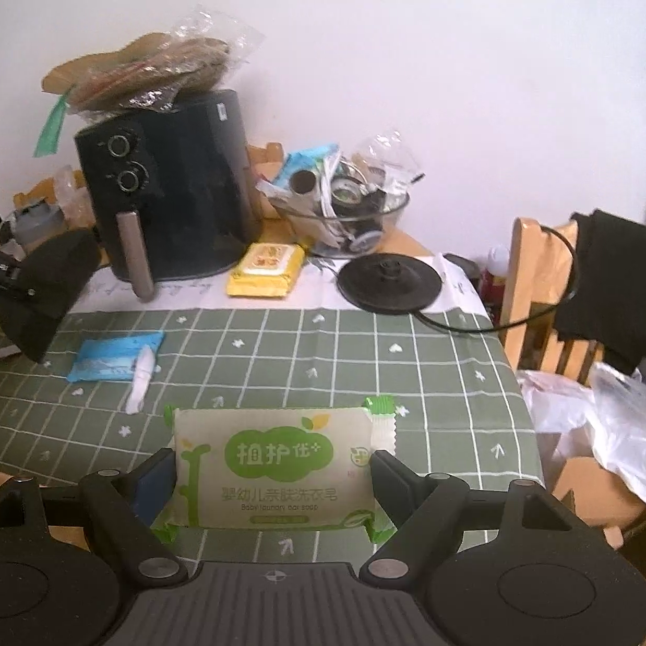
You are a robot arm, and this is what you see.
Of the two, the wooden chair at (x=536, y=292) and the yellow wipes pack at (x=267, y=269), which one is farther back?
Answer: yellow wipes pack
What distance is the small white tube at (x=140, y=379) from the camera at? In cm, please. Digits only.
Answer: 44.4
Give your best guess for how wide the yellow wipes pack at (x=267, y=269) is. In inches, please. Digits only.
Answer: 3.8
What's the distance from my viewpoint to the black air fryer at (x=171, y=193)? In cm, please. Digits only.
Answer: 50.8
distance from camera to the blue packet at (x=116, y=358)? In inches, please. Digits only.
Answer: 18.7
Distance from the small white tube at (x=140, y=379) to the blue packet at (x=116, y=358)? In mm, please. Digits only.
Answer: 60
